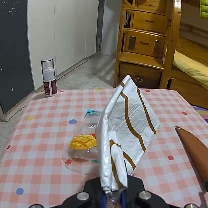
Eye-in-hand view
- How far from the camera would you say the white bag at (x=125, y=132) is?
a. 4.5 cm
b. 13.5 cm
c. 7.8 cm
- b.
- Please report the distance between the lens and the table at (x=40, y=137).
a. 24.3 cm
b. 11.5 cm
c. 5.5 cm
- a.
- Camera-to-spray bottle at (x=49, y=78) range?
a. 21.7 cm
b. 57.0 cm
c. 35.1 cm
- c.
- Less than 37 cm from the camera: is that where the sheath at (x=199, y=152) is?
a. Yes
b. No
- a.
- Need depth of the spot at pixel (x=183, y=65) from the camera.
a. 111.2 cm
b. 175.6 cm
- a.
